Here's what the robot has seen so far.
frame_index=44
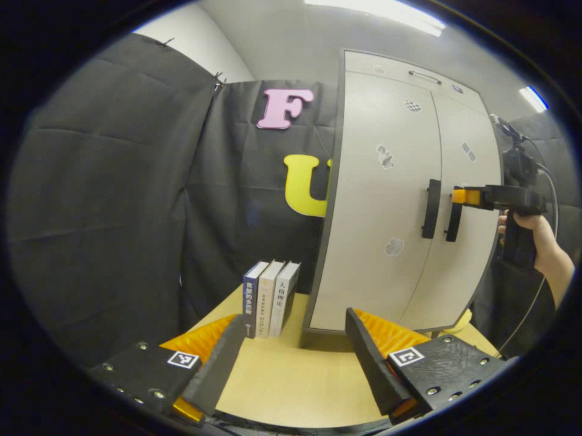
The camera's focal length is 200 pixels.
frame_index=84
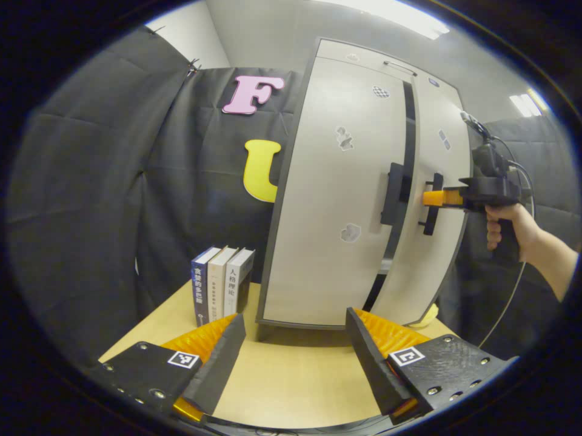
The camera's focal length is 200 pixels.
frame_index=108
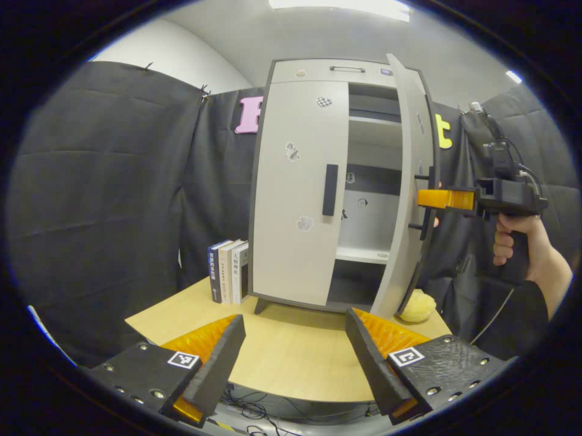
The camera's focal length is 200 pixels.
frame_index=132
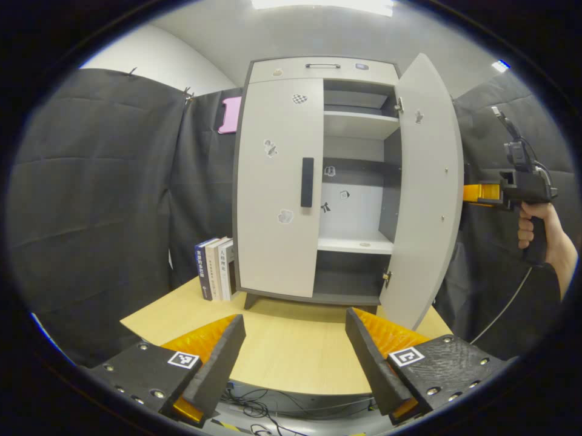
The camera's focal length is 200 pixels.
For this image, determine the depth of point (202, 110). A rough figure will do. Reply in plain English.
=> The distance between the lens and point (202, 110) is 104 cm.
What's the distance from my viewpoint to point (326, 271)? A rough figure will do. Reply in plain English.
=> The scene depth at point (326, 271) is 81 cm.
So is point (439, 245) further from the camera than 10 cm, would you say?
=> Yep.
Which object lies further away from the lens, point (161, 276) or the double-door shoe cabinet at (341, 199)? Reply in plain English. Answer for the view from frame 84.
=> In terms of distance to the camera, between point (161, 276) and the double-door shoe cabinet at (341, 199) the larger belongs to point (161, 276).
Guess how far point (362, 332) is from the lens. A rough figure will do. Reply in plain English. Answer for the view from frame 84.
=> The picture puts point (362, 332) at a depth of 10 cm.
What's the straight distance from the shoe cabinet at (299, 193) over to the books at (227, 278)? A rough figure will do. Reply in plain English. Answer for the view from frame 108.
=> The straight-line distance between the shoe cabinet at (299, 193) and the books at (227, 278) is 48 cm.
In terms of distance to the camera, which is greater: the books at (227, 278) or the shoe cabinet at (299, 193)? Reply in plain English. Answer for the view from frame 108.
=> When the books at (227, 278) and the shoe cabinet at (299, 193) are compared by camera distance, the farther is the books.
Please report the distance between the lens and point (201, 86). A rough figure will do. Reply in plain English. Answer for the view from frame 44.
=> Relative to the camera, point (201, 86) sits at a depth of 77 cm.
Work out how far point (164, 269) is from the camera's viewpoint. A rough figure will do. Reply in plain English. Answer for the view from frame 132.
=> Looking through the camera, point (164, 269) is about 99 cm away.
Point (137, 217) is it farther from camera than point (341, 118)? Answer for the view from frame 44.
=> Yep.
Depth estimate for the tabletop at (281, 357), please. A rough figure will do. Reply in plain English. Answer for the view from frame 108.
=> Measured from the camera, the tabletop at (281, 357) is 44 cm away.
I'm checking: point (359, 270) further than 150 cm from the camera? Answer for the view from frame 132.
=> Nope.
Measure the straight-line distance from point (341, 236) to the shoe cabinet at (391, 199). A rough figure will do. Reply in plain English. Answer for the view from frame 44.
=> Measured point to point, point (341, 236) and the shoe cabinet at (391, 199) are 15 cm apart.
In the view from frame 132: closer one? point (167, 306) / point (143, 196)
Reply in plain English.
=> Of the two, point (167, 306) and point (143, 196), the one nearest the camera is point (167, 306).
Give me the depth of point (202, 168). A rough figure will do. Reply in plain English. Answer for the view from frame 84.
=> The picture puts point (202, 168) at a depth of 81 cm.
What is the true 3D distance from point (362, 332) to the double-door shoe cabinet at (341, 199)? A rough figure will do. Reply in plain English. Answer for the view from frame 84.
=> The vector from point (362, 332) to the double-door shoe cabinet at (341, 199) has a length of 33 cm.
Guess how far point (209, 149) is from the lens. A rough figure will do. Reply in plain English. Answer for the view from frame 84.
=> The distance between the lens and point (209, 149) is 80 cm.
